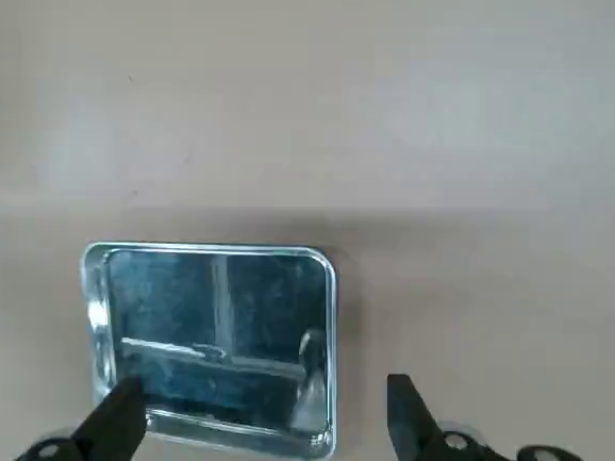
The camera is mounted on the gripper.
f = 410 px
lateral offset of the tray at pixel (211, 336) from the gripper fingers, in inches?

2.9 inches to the left

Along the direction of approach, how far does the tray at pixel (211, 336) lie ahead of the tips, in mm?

250 millimeters

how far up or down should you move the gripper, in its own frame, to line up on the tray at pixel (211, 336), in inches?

3.1 inches down

